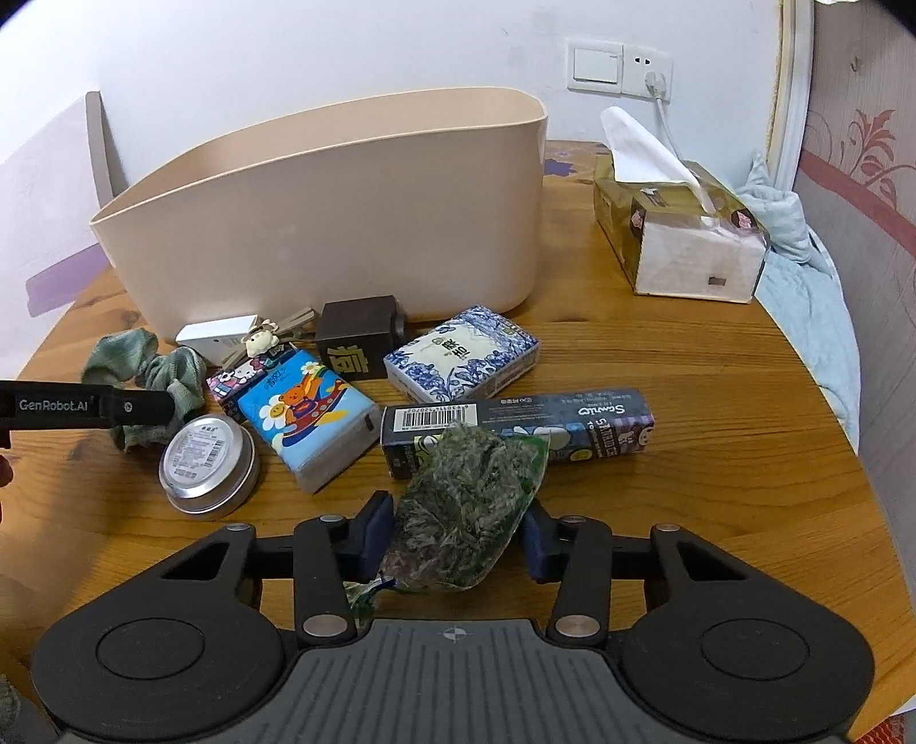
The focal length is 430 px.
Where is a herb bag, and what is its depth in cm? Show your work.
Pixel: (465, 502)
Opposite edges: (414, 591), (500, 438)
Size in pixels = sqrt((500 - 414)**2 + (591 - 438)**2) = 176 px
Physical size ~ 5.4 cm
Distance = focal length * physical size / size in pixels = 430 * 5.4 / 176 = 13.2 cm
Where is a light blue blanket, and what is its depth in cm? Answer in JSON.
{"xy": [800, 290], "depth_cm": 38.4}
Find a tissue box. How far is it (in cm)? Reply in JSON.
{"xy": [319, 422], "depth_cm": 18.0}
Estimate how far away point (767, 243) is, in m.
0.219
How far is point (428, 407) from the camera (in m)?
0.180
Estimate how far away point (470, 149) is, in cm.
16.5
